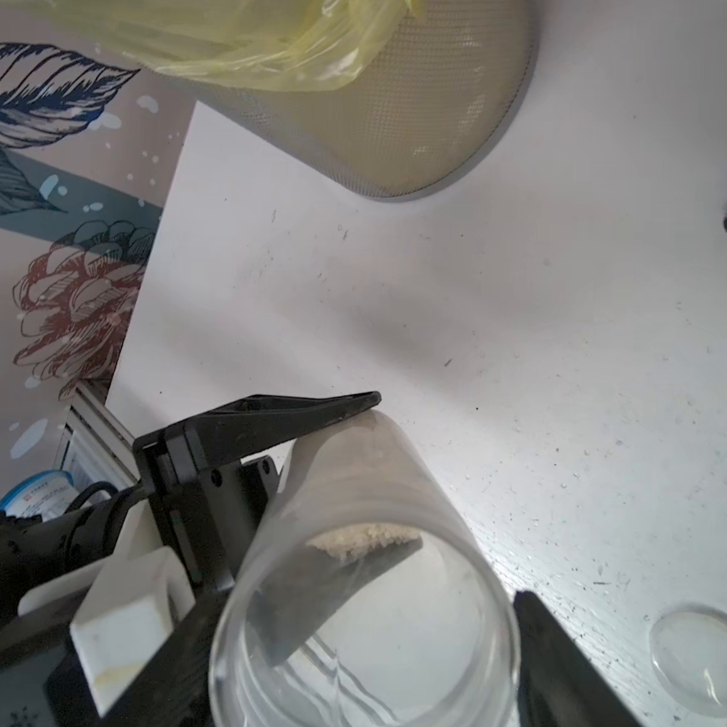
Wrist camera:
Hey, can you tell whether the gripper is left or right of the yellow bag located at (281, 45) in this picture? Answer: Right.
Does pushing the gripper 100 mm ahead make its fingertips undershoot the yellow bag located at (281, 45)? Answer yes or no. Answer: Yes.
